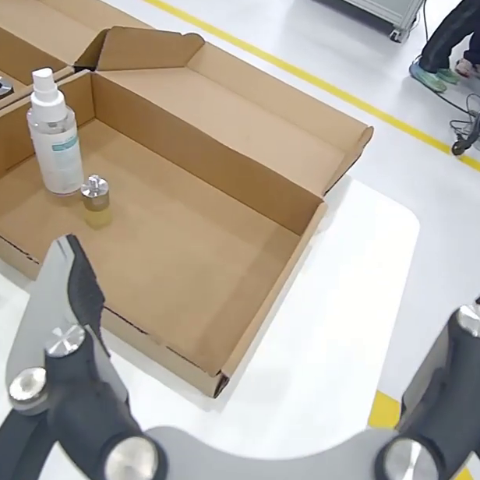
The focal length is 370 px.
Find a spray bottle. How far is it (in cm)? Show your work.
Location: (52, 132)
Edge pixels: (31, 137), (77, 126)
Apparent size = √((77 - 31)² + (137 - 126)²) = 47 px
True size ≈ 4.1 cm
Distance = focal length · true size / apparent size = 370 · 4.1 / 47 = 32.3 cm
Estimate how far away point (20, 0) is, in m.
0.58
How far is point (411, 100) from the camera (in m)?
2.06
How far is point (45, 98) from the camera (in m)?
0.32
